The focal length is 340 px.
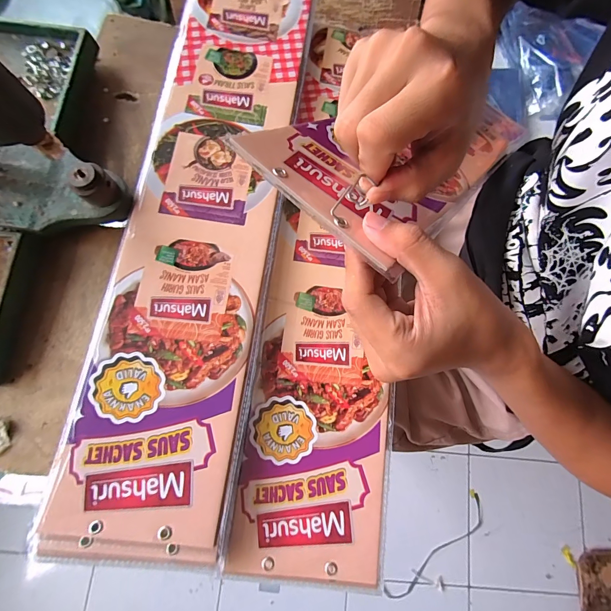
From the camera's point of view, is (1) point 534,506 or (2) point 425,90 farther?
(1) point 534,506

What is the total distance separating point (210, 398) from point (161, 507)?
0.273 feet

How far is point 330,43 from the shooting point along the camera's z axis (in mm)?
404

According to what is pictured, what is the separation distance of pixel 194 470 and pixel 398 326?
20.4cm

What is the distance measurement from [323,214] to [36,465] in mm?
315

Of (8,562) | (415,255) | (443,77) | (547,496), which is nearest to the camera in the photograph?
(443,77)

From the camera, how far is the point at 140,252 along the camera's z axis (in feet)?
1.046

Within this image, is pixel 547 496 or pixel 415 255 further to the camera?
pixel 547 496

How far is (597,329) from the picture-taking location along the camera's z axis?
0.234 m

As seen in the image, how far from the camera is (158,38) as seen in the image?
0.401 m

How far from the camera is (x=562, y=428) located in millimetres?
249

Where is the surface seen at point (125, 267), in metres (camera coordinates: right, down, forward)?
(-0.157, -0.035, 0.315)

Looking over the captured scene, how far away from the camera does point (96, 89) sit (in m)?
0.377

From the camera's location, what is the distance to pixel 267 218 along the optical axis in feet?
1.072

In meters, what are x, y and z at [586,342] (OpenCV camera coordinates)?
(0.220, 0.028, 0.251)

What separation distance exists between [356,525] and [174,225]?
0.305 meters

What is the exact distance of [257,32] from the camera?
37.6 cm

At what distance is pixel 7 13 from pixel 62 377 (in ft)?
3.726

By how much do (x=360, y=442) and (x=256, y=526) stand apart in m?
0.105

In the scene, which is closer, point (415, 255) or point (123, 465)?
point (415, 255)

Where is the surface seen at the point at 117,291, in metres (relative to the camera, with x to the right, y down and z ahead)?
(-0.160, -0.014, 0.311)

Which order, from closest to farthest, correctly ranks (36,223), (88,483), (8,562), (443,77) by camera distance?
(443,77), (88,483), (36,223), (8,562)

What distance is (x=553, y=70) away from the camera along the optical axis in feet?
3.735
